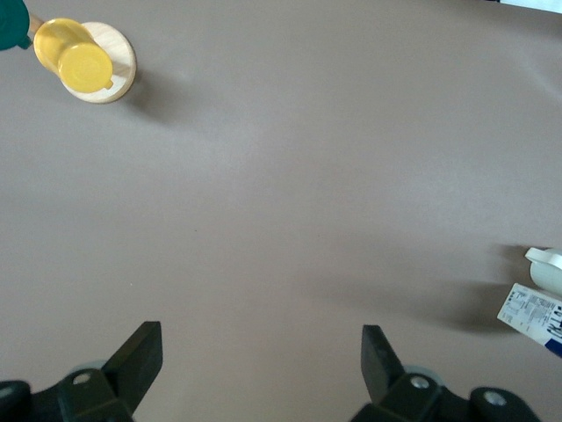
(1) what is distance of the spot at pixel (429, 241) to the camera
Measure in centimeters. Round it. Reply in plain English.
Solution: The camera's distance to the spot at pixel (429, 241) comes out to 60cm.
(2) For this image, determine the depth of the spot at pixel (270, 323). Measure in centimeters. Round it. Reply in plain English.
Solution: The depth of the spot at pixel (270, 323) is 61cm.
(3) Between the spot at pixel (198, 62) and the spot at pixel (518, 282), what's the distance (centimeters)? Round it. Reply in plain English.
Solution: The straight-line distance between the spot at pixel (198, 62) and the spot at pixel (518, 282) is 68cm.
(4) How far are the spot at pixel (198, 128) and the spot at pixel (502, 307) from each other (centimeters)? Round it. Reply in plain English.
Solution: The straight-line distance between the spot at pixel (198, 128) and the spot at pixel (502, 307) is 63cm.
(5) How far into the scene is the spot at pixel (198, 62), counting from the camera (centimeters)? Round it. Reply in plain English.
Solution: The camera is separated from the spot at pixel (198, 62) by 58cm.
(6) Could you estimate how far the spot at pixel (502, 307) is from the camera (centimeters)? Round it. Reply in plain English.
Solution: The camera's distance to the spot at pixel (502, 307) comes out to 61cm.
